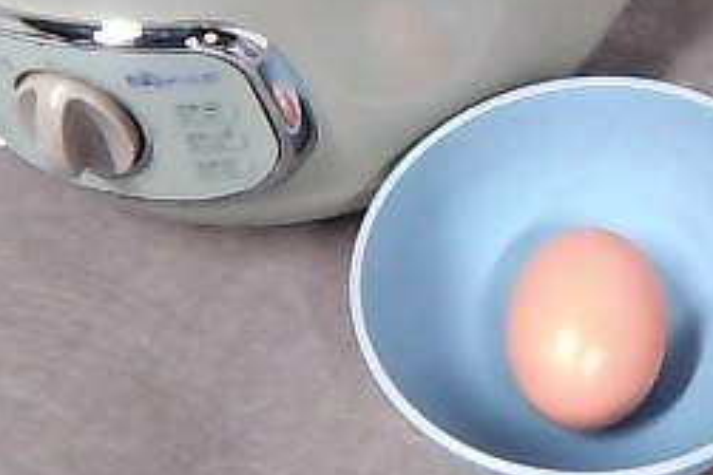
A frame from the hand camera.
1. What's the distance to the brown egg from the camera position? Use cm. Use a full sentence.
The brown egg appears at a camera distance of 34 centimeters.
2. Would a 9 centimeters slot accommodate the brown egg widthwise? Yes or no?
Yes
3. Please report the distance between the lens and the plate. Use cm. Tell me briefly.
The camera depth at the plate is 37 centimeters.
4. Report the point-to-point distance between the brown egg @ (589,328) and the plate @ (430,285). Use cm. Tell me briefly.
Straight-line distance, the brown egg to the plate: 5 centimeters.
